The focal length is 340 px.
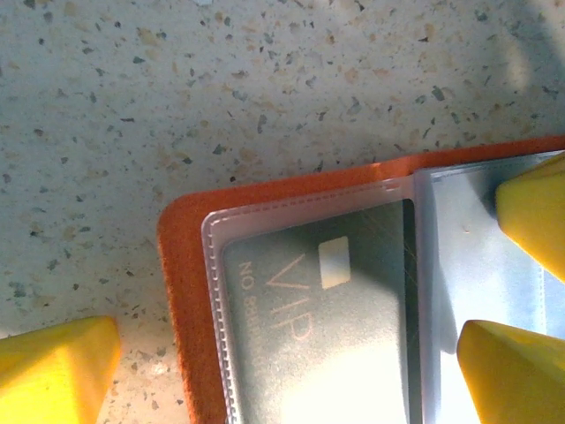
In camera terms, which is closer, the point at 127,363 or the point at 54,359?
the point at 54,359

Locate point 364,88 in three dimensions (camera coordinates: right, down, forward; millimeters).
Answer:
(23, -35, 98)

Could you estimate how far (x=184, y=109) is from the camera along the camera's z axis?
0.090 metres

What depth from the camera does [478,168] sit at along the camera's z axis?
0.098m

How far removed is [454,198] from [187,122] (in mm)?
76

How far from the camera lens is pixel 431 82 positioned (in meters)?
0.102

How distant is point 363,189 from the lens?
87mm

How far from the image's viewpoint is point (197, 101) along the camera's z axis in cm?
9.1

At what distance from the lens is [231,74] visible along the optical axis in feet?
0.299

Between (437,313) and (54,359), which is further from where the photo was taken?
(437,313)

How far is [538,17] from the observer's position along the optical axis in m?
0.106

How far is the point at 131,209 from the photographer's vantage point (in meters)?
0.091

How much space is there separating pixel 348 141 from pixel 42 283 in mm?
92

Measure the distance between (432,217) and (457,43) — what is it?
5.4 cm

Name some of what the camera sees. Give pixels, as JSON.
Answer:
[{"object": "open card holder", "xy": [181, 256]}]

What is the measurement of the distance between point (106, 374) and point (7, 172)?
0.187 ft

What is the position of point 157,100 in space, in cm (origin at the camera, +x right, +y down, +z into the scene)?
(-3.2, -2.9, 8.9)
